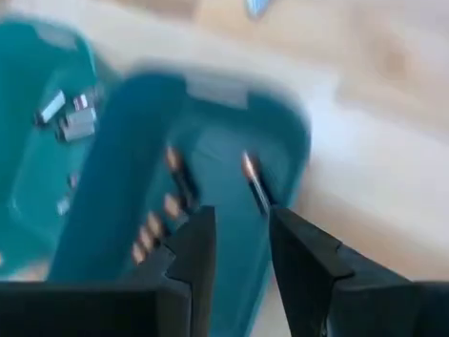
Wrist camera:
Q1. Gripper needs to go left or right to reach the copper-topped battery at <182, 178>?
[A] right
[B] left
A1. [B]

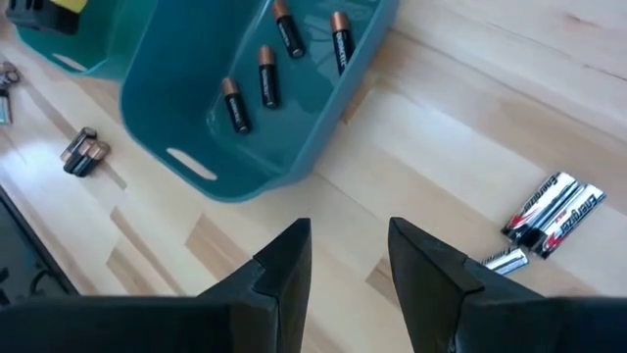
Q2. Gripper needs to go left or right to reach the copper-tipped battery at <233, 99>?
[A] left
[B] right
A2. [A]

